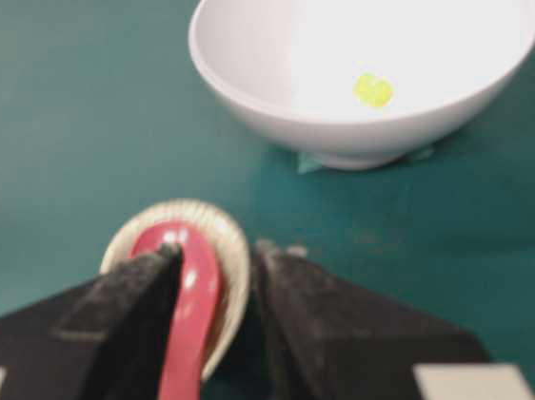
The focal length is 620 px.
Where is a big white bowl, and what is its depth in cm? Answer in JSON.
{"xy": [282, 62], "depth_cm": 32.9}
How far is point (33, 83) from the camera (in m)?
0.41
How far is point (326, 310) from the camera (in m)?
0.10
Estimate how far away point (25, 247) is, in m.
0.31
